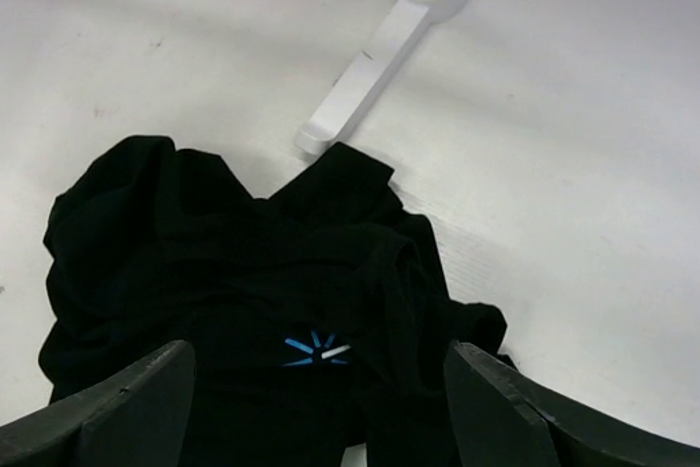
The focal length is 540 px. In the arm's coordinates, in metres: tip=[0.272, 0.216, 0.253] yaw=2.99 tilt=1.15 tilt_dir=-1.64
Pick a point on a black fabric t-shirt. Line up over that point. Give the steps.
Black fabric t-shirt: pixel (319, 320)
Spot straight below the gripper: (385, 398)
Error right in the image ≈ -0.038 m
Error up in the image ≈ 0.047 m
Image right, in the arm's axes = (cos(yaw), sin(yaw)) = (cos(2.99), sin(2.99)) = (-0.989, 0.151)
Image up, in the arm's axes = (-sin(yaw), cos(yaw)) = (-0.151, -0.989)
Move = error right · image right + error up · image up = -0.038 · (-0.989, 0.151) + 0.047 · (-0.151, -0.989) = (0.030, -0.052) m
Goal = tip + move = (0.272, 0.216) + (0.030, -0.052) = (0.302, 0.164) m
Distance to move = √(0.030² + (-0.052)²) = 0.060 m
Lined up before the move (within 0.02 m)? 0.060 ≥ 0.02, so no
